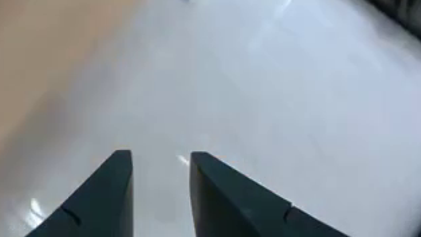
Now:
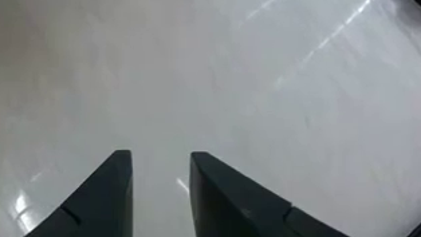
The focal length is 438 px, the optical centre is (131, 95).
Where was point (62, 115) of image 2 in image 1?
hidden
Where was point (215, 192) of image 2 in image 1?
on the gripper
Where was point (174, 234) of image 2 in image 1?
out of view
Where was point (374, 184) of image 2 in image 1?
[383, 190]
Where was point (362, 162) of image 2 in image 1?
[370, 174]
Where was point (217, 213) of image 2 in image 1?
on the gripper
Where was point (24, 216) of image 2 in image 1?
out of view
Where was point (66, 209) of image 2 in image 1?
on the gripper
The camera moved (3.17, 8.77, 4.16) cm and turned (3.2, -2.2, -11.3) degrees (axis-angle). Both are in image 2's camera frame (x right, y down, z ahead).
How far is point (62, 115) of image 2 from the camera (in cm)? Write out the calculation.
Same point in image 1: hidden, so can't triangulate
Depth ≈ 36.3 cm
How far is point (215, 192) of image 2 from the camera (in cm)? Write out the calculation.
Same point in image 1: it moves with the camera, so can't triangulate
Depth ≈ 8.8 cm
